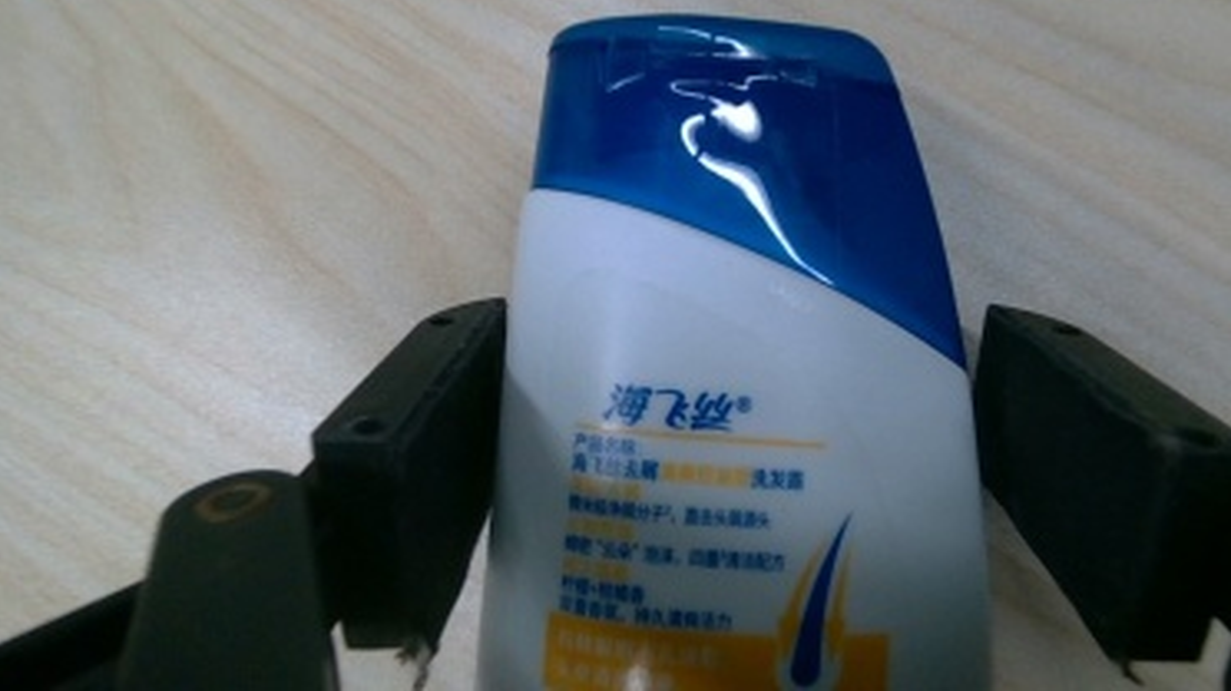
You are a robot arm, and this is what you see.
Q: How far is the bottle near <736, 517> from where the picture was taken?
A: Close to 7.5 cm.
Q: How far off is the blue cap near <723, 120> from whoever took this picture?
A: About 6.8 cm from the camera.
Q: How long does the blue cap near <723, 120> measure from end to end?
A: It's 4.5 cm long.
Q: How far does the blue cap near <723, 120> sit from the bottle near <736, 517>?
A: I'd say 4.1 cm.
